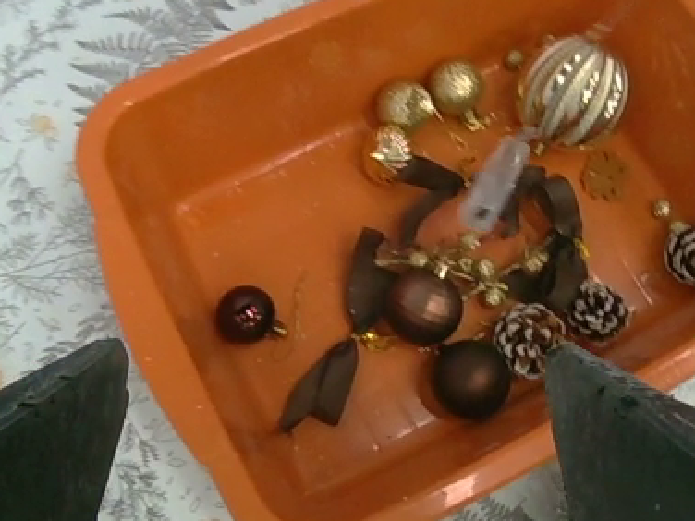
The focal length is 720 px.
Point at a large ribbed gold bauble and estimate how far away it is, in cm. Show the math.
Pixel: (573, 89)
Edges: (516, 90), (627, 90)
Apparent size = 627 - 516 = 111 px
Physical size ~ 6.9 cm
Distance from the camera = focal length * physical size / apparent size = 720 * 6.9 / 111 = 44.8 cm
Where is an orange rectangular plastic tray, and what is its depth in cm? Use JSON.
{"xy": [226, 65], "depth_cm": 41.1}
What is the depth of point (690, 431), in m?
0.096
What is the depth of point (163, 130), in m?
0.425
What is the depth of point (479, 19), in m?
0.484
